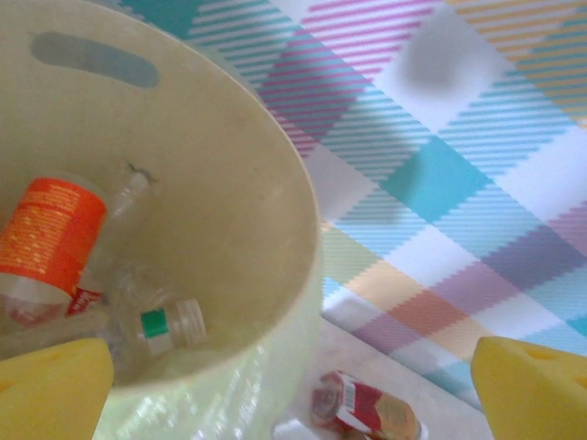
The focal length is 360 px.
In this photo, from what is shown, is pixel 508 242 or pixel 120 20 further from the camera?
pixel 508 242

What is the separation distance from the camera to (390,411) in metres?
0.49

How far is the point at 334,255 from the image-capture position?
52.0 cm

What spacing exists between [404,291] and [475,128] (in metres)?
0.27

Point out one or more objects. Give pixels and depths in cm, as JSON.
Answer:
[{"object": "bin", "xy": [229, 183], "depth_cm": 32.5}, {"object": "orange-labelled bottle", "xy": [50, 234], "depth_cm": 24.4}]

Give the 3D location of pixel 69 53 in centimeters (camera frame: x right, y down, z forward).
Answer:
(-16.2, -12.4, 26.3)

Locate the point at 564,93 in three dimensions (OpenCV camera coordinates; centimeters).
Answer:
(24.9, -11.5, 32.1)

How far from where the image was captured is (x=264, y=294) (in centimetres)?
26.1

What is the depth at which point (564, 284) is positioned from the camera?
463 millimetres

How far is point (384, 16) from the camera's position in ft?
1.03

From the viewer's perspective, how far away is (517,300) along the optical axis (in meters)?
0.50

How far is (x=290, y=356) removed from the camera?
190 mm

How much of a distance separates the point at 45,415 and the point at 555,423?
0.318ft

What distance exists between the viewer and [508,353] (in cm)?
7.9

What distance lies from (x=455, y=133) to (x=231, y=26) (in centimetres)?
24.7

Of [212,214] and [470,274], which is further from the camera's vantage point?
[470,274]

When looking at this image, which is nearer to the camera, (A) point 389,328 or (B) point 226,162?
(B) point 226,162

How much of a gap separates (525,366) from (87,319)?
0.998ft
